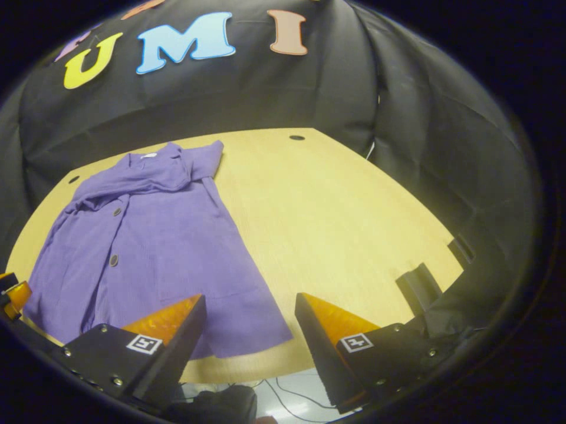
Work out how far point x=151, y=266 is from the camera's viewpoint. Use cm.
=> Around 17.5 cm.
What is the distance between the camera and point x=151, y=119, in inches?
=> About 18.8 in.
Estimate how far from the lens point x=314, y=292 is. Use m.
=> I'd estimate 0.189 m.
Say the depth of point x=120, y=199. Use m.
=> Around 0.254 m.
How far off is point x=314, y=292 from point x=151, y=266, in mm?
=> Just about 192 mm.
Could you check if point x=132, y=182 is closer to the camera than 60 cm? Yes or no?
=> Yes.
